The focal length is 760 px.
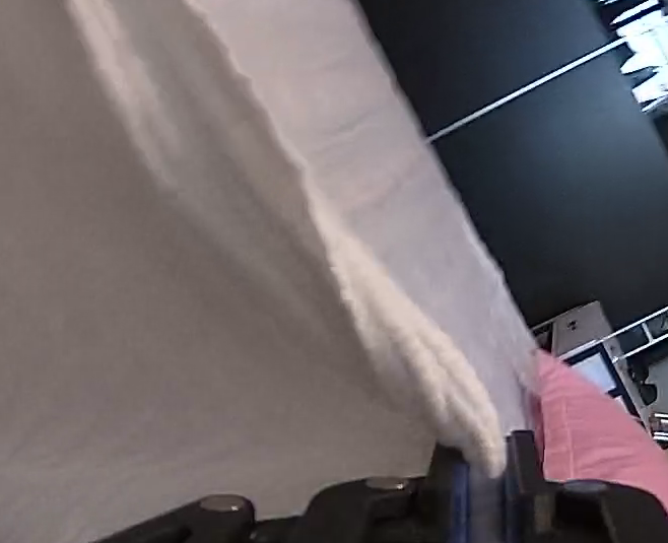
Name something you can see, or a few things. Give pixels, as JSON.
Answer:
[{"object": "white garment", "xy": [26, 152]}]

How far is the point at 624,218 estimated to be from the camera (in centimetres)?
241.3

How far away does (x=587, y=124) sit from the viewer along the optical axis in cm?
240.4

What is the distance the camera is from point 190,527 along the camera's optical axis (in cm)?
8.7

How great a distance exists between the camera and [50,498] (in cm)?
18.3

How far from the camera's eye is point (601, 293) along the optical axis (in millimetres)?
2475

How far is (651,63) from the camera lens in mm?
2293

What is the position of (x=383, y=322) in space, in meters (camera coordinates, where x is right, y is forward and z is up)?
(0.008, 0.120, -0.008)

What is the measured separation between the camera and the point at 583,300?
8.183ft

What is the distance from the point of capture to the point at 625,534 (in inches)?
3.13
